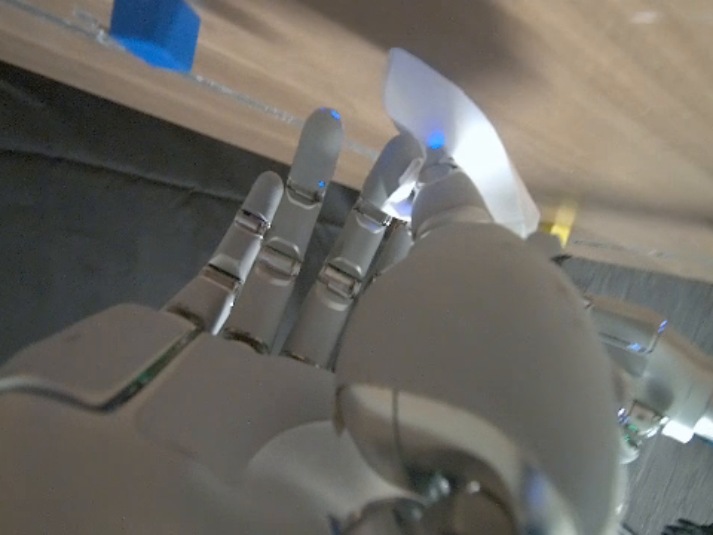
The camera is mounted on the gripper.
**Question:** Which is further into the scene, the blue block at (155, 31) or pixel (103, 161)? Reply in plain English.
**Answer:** In this photo, of the blue block at (155, 31) and pixel (103, 161), the more distant one is pixel (103, 161).

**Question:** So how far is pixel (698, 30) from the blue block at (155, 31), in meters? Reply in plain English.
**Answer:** The direct distance between pixel (698, 30) and the blue block at (155, 31) works out to 0.191 meters.

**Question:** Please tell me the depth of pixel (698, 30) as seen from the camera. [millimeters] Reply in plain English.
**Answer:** Relative to the camera, pixel (698, 30) sits at a depth of 104 millimeters.

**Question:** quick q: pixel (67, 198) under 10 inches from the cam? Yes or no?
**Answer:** No.

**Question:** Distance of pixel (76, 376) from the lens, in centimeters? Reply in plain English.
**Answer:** Pixel (76, 376) sits 5.2 centimeters from the camera.

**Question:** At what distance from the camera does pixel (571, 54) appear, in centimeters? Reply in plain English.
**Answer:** Pixel (571, 54) lies at roughly 12.6 centimeters from the camera.

